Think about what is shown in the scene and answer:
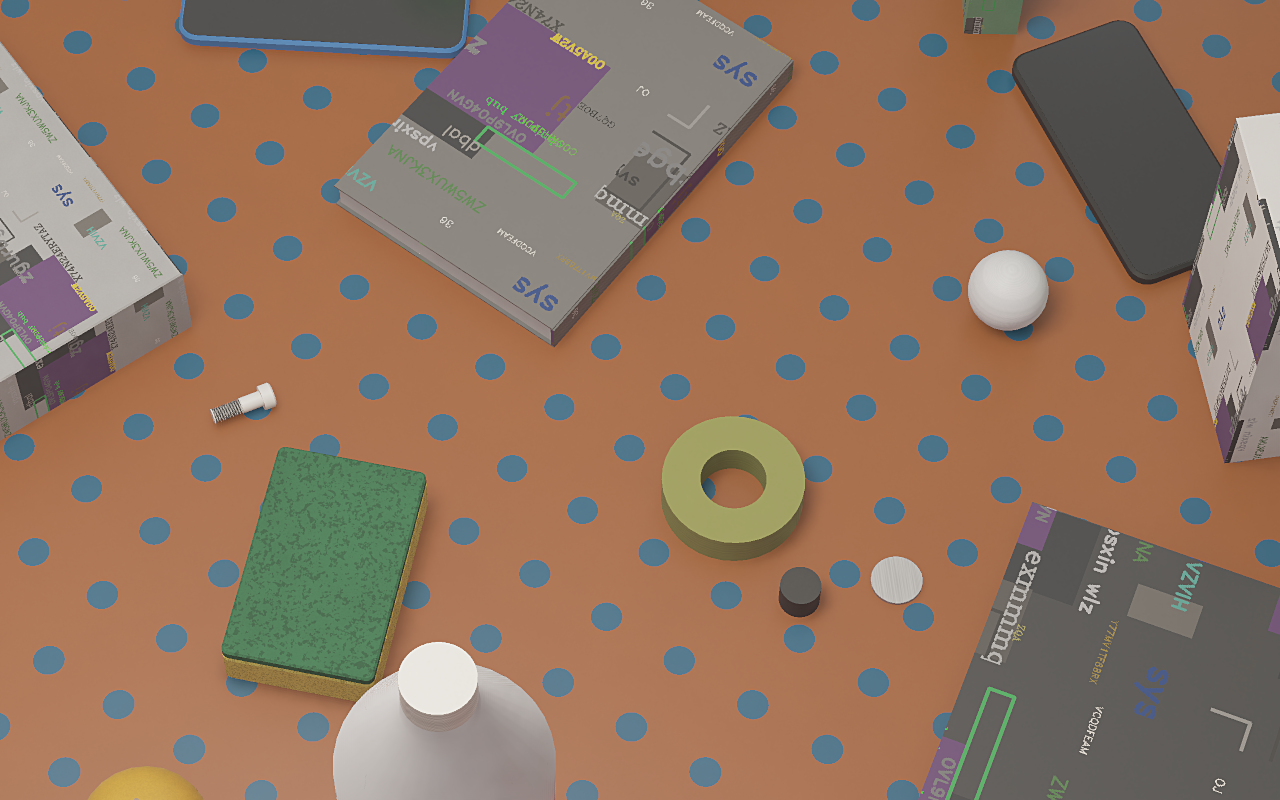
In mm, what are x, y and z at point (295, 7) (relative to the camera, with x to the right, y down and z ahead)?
(-180, -205, 1848)

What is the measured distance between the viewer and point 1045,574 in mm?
1690

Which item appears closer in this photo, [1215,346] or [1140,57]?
[1215,346]

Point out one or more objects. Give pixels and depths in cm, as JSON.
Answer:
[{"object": "book", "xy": [562, 147], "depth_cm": 179.7}, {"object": "ball", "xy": [1008, 290], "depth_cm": 173.7}]

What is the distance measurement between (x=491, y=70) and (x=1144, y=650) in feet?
1.480

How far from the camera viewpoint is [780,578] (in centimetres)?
169.9

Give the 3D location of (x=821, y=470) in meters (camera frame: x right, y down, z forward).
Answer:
(0.089, 0.034, 1.728)

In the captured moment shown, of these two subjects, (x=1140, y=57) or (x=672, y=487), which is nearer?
(x=672, y=487)

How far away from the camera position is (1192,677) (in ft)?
5.462

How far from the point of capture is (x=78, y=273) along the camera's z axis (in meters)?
1.716

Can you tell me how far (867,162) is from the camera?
1816 millimetres

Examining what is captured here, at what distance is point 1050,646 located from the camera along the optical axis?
167.1cm

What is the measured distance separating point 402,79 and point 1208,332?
17.16 inches

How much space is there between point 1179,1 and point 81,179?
58.3 cm

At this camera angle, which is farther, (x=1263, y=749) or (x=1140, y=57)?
(x=1140, y=57)

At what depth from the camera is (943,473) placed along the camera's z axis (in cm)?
172.8

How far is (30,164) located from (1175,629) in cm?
60.2

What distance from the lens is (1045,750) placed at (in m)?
1.645
